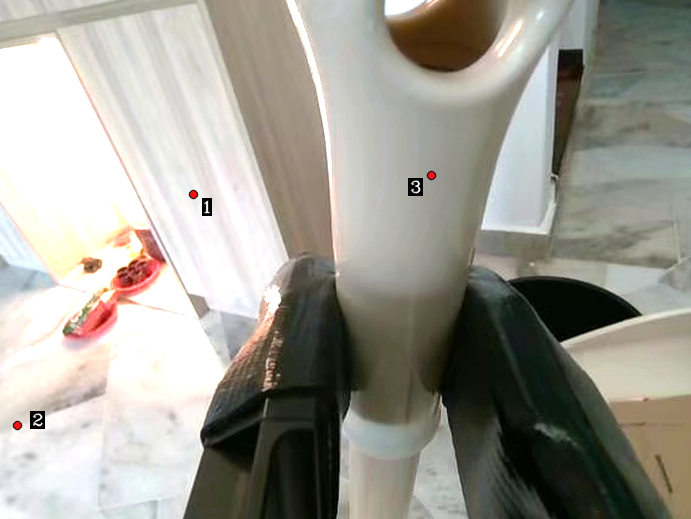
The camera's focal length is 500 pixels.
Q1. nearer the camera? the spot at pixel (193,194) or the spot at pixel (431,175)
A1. spot at pixel (431,175)

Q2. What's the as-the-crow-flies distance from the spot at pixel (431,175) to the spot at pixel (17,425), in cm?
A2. 144.9

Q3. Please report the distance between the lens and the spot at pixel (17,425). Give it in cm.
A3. 120.7

